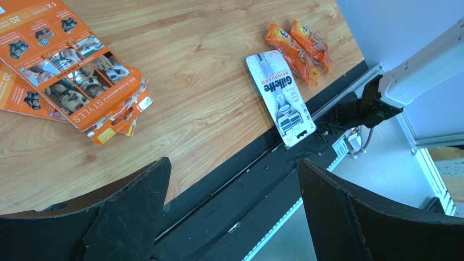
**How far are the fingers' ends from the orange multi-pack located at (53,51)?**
About 281 mm

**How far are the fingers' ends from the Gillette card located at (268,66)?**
About 376 mm

